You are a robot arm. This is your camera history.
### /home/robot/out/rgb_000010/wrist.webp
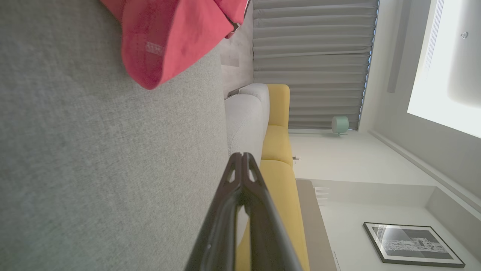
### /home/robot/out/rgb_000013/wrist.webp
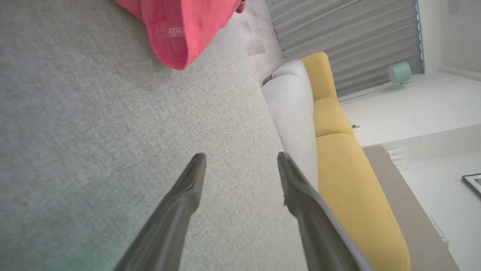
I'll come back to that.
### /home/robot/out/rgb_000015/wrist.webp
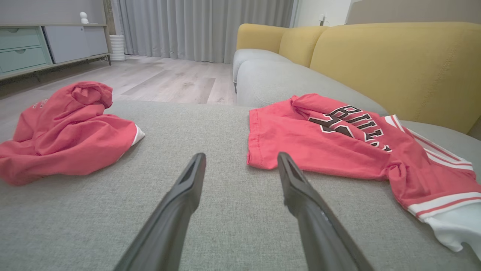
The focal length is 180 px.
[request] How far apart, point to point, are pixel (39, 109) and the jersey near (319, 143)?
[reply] approx. 42 centimeters
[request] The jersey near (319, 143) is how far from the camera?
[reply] approx. 29 centimeters
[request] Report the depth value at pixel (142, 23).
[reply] approx. 318 centimeters
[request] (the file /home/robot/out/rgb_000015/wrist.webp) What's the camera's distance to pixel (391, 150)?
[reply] approx. 29 centimeters
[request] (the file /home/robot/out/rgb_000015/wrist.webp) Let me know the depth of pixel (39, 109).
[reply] approx. 25 centimeters
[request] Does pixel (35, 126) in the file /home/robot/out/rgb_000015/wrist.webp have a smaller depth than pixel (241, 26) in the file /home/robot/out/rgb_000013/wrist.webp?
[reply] yes
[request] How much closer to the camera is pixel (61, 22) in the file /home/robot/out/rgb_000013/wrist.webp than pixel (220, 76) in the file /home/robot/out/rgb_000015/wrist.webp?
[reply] 241 centimeters
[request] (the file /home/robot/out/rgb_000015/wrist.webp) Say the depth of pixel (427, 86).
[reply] approx. 63 centimeters
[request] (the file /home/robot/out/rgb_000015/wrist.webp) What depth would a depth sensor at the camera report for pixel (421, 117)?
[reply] approx. 67 centimeters
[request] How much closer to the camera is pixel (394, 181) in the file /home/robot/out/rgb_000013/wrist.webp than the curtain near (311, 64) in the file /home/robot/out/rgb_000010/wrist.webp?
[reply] 205 centimeters
